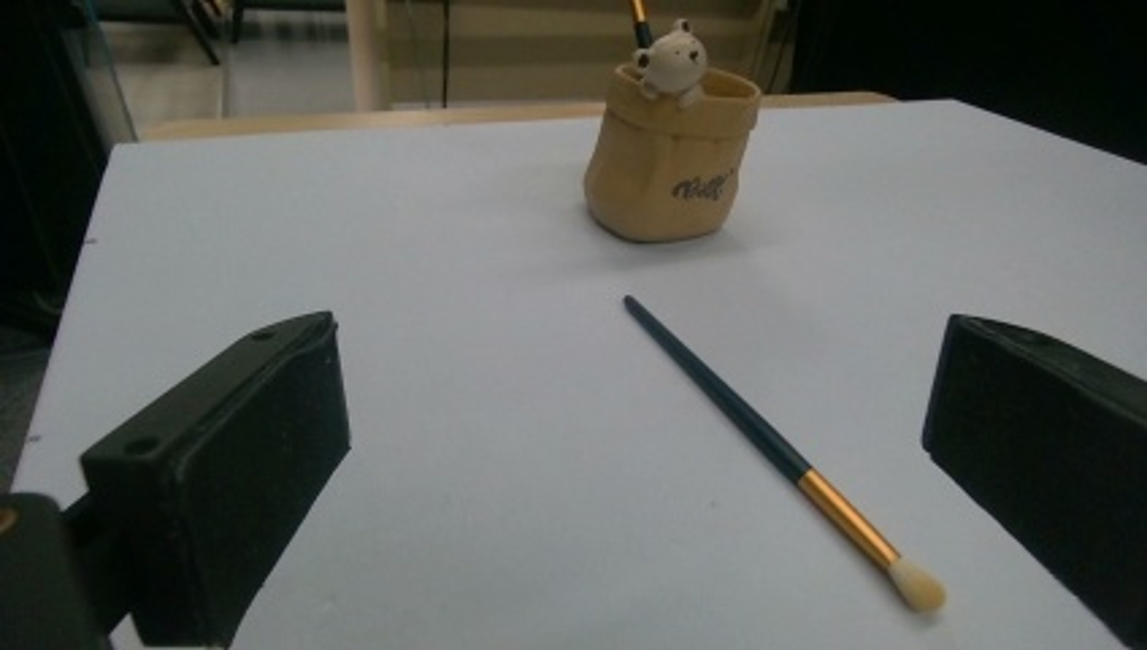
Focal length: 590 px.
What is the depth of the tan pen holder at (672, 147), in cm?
30.9
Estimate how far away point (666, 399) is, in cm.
21.9
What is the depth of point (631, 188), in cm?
29.7
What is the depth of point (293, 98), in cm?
250.5
